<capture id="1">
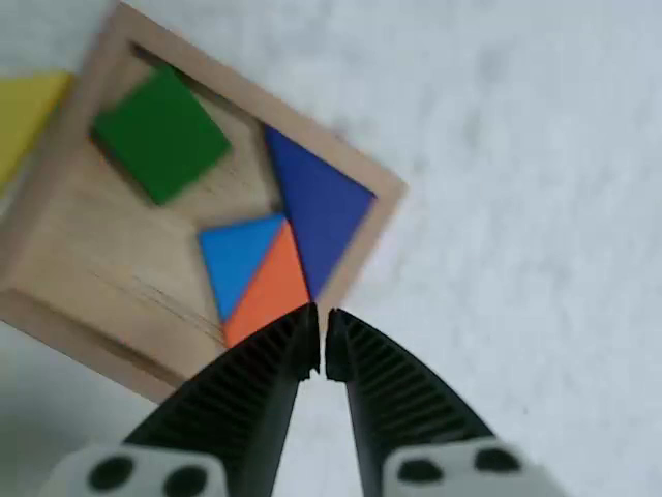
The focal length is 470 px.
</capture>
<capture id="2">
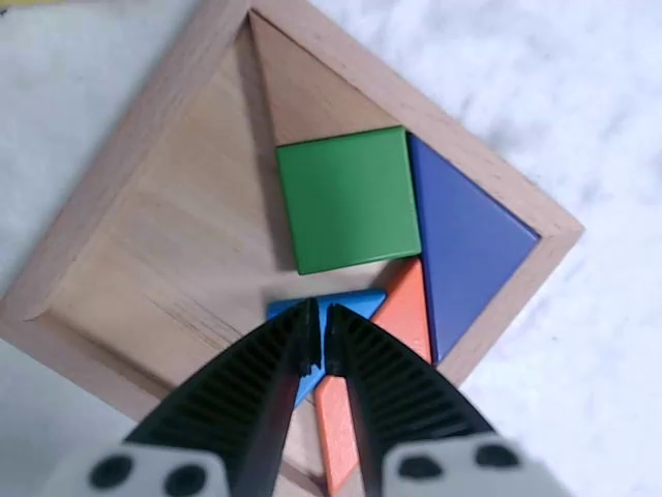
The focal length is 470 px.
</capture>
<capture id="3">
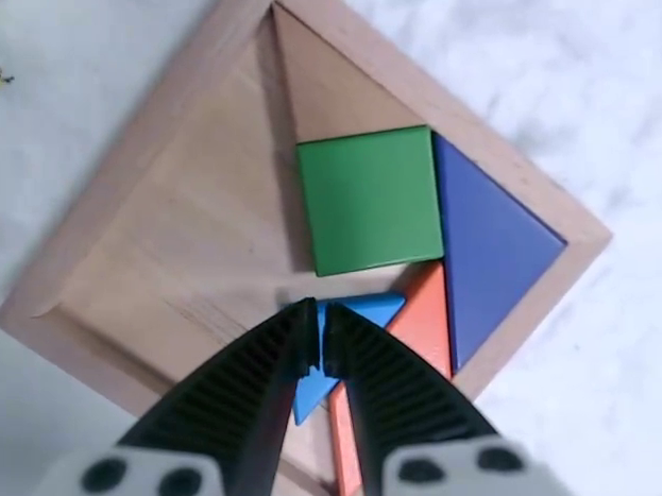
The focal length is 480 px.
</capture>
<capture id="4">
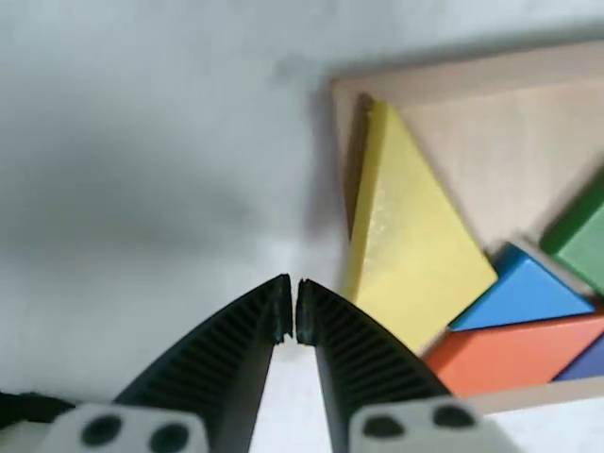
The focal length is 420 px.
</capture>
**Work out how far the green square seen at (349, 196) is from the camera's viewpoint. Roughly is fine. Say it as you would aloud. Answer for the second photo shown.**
one hundred twenty-four millimetres

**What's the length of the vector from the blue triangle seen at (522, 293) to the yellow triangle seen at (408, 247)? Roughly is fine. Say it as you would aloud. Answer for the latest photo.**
forty millimetres

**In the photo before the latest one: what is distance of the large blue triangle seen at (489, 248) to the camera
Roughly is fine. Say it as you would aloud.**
one hundred twenty-eight millimetres

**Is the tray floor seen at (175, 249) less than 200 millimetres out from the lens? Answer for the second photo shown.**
yes

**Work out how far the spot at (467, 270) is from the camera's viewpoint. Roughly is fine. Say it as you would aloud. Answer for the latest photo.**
one hundred thirty-two millimetres

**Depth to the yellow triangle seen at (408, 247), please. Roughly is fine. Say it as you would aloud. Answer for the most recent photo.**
one hundred twenty-nine millimetres

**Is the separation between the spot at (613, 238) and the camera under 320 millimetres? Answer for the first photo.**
yes

